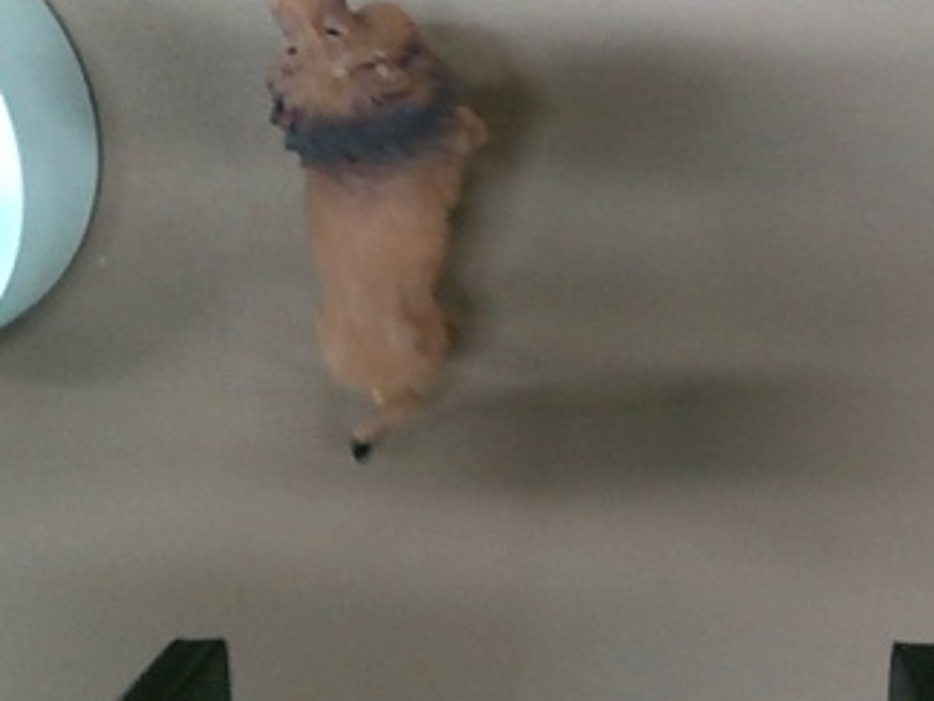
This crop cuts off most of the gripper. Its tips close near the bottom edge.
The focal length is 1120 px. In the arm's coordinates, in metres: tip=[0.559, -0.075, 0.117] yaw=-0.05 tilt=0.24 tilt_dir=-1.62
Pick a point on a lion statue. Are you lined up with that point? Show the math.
Lion statue: pixel (379, 206)
Spot straight below the gripper: (592, 328)
Offset right in the image ≈ -0.038 m
Offset up in the image ≈ 0.050 m
Image right, in the arm's axes = (cos(yaw), sin(yaw)) = (cos(-0.05), sin(-0.05)) = (0.999, -0.050)
Image up, in the arm's axes = (-sin(yaw), cos(yaw)) = (0.050, 0.999)
Move = offset right * image right + offset up * image up = -0.038 * (0.999, -0.050) + 0.050 * (0.050, 0.999) = (-0.035, 0.052) m
Target = tip + move = (0.559, -0.075) + (-0.035, 0.052) = (0.524, -0.023) m
Length of the move = sqrt((-0.035)^2 + 0.052^2) = 0.063 m
Lined up (within 0.02 m)? 0.063 >= 0.02, so no
